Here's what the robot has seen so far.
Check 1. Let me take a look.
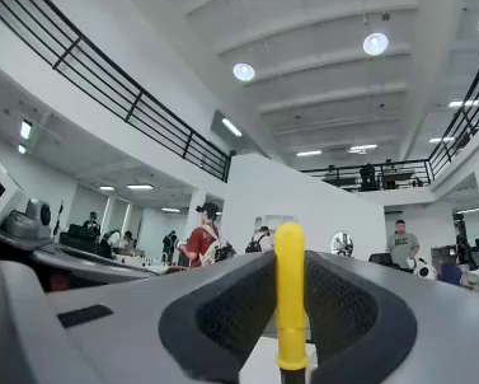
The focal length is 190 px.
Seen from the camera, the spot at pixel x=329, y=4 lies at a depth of 2.8 m.
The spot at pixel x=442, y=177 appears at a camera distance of 2.7 m.
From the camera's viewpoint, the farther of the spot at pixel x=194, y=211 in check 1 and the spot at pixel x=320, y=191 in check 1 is the spot at pixel x=194, y=211 in check 1.
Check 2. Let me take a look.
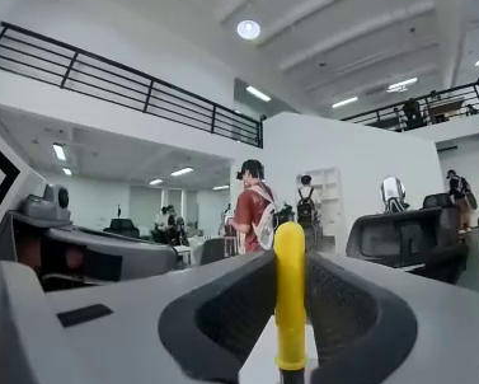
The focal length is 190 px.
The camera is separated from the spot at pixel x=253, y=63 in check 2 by 5.2 m.
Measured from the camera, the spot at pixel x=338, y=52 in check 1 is 3.9 m away.
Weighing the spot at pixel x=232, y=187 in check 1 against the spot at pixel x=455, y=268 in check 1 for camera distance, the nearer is the spot at pixel x=455, y=268 in check 1.
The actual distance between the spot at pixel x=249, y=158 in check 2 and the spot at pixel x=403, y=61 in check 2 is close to 6.4 m.
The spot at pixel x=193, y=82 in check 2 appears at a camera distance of 4.2 m.
